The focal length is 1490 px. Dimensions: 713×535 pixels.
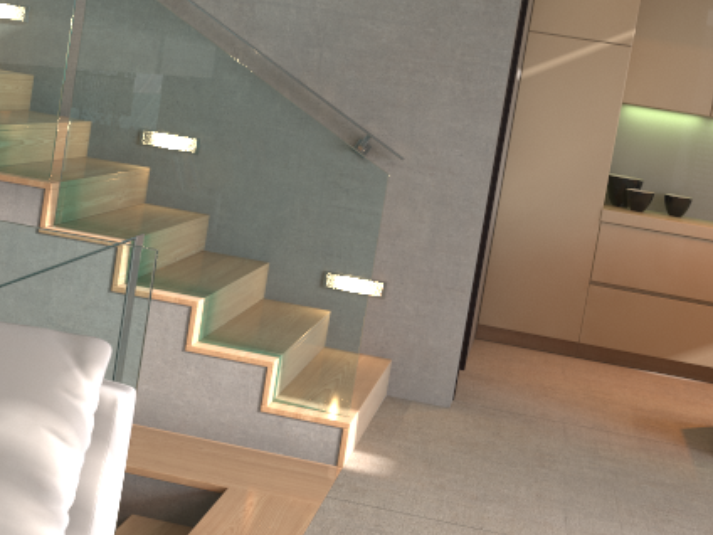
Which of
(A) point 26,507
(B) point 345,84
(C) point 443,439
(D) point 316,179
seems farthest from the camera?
(B) point 345,84

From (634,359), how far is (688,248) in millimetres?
732

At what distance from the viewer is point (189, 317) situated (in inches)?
222

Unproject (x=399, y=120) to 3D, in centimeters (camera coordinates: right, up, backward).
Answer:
(20, 68, -687)

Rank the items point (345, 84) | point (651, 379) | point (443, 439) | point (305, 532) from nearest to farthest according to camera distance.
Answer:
point (305, 532) → point (443, 439) → point (345, 84) → point (651, 379)

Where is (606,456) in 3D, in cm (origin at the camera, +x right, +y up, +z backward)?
(107, -81, -655)

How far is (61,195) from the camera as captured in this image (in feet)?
18.9

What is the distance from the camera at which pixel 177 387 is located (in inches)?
224

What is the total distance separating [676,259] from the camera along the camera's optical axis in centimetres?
879

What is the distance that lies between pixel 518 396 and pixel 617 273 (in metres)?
1.62

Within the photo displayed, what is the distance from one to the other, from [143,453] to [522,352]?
3894 millimetres

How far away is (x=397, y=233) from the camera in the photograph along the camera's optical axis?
273 inches

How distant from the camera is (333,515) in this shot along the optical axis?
5.01 metres

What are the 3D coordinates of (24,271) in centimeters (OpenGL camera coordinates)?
(-81, -1, -358)

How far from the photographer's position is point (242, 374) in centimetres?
564

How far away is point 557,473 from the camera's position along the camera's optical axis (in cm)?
611

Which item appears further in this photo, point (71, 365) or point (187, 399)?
point (187, 399)

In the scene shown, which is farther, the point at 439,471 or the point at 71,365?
the point at 439,471

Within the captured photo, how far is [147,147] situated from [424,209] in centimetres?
166

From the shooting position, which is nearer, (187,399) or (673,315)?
(187,399)

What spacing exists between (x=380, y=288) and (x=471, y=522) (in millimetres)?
1928

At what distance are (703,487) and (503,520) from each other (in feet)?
4.48

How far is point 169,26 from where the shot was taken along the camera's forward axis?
5.62 m
